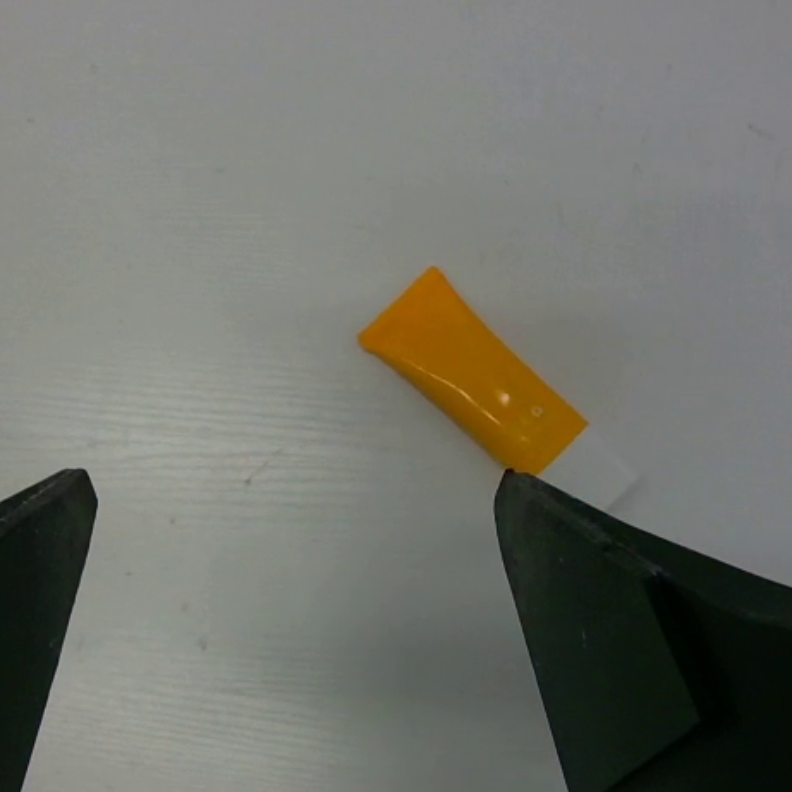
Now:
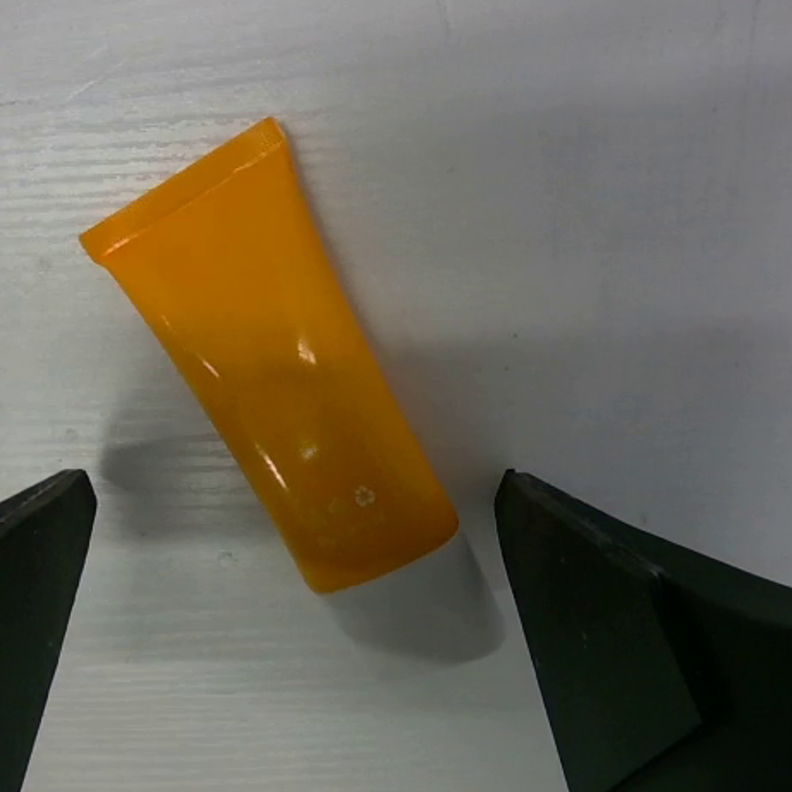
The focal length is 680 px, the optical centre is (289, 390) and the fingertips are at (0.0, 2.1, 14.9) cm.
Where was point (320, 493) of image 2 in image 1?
[515, 416]
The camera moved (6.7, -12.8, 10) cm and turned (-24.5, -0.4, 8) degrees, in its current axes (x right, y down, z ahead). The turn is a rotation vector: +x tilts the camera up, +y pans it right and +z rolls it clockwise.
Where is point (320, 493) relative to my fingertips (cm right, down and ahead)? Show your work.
Match in image 1: (515, 416)
Lens distortion: small
Without the rotation = (515, 416) rotated by (24.5, 0.4, -8) degrees = (521, 75)
Disparity in y = 75 − 493 = -418 px
Pixels from centre = 75 − 390 = -315 px
Depth = (focal length × move down − pixels from centre × move ahead) ÷ disparity = (680 × (-12.8) − (-315) × 10) ÷ (-418) = (-8704 − (-3150)) ÷ (-418) = -5554 ÷ (-418) = 13.3 cm
Right of the camera = (x − centre x) × depth ÷ focal length = (320 − 289) × 13.3 ÷ 680 = 0.6 cm
Down from the camera = (y − centre y) × depth ÷ focal length = (493 − 390) × 13.3 ÷ 680 = 2.0 cm
Offset = (right, down, depth) − fingertips = (0.6, 2.0, 13.3) − (0.0, 2.1, 14.9) = (0.6, -0.1, -1.6) cm
Between the fingers? maybe
